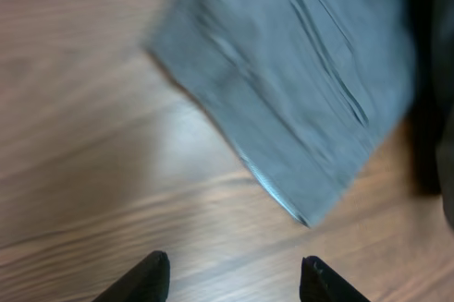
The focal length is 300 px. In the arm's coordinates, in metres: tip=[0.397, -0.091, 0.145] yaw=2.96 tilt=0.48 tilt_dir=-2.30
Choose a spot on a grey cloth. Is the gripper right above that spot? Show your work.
Grey cloth: at (292, 63)
Going straight down, the gripper lands at: (185, 194)
Error right in the image ≈ 0.090 m
Error up in the image ≈ 0.111 m
Image right, in the arm's axes = (cos(yaw), sin(yaw)) = (cos(2.96), sin(2.96)) = (-0.984, 0.181)
Image up, in the arm's axes = (-sin(yaw), cos(yaw)) = (-0.181, -0.984)
Move = error right × image right + error up × image up = 0.090 × (-0.984, 0.181) + 0.111 × (-0.181, -0.984) = (-0.109, -0.093) m
Goal = tip + move = (0.397, -0.091) + (-0.109, -0.093) = (0.288, -0.184) m
Distance to move = √((-0.109)² + (-0.093)²) = 0.143 m
Lined up (within 0.02 m)? 0.143 ≥ 0.02, so no
